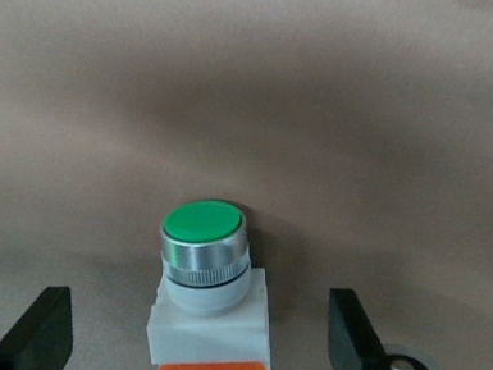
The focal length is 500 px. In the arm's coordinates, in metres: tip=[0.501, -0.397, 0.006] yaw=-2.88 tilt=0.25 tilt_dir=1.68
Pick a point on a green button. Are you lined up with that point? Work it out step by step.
Green button: pixel (200, 220)
Going straight down, the gripper lands at: (200, 304)
Offset right in the image ≈ 0.000 m
Offset up in the image ≈ 0.032 m
Image right, in the arm's axes = (cos(yaw), sin(yaw)) = (cos(-2.88), sin(-2.88)) = (-0.966, -0.259)
Image up, in the arm's axes = (-sin(yaw), cos(yaw)) = (0.259, -0.966)
Move = offset right × image right + offset up × image up = 0.000 × (-0.966, -0.259) + 0.032 × (0.259, -0.966) = (0.008, -0.031) m
Target = tip + move = (0.501, -0.397) + (0.008, -0.031) = (0.509, -0.428) m
Length of the move = √(0.008² + (-0.031)²) = 0.032 m
Lined up (within 0.02 m)? 0.032 ≥ 0.02, so no
